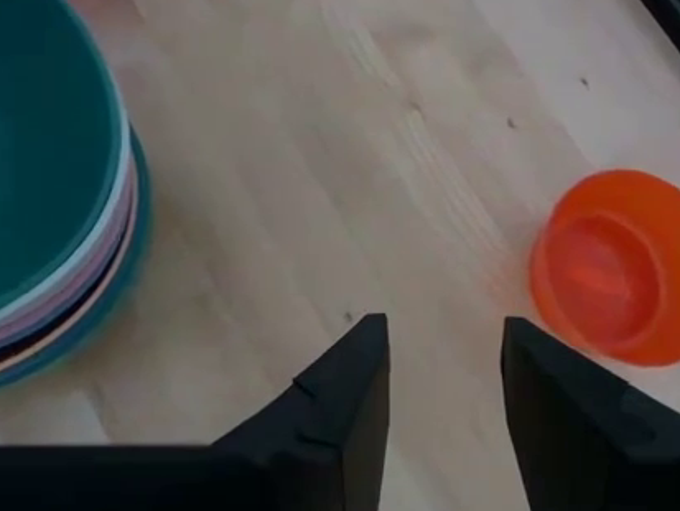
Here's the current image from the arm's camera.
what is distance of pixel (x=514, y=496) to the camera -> 30.4 cm.
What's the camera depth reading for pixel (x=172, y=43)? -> 36.1 cm.
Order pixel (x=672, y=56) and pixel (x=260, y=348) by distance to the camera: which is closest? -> Pixel (x=260, y=348).
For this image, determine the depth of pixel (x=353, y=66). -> 36.6 cm.
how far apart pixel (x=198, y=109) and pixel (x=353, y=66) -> 10.7 cm.
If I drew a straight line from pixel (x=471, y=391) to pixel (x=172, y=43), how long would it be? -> 29.5 cm.
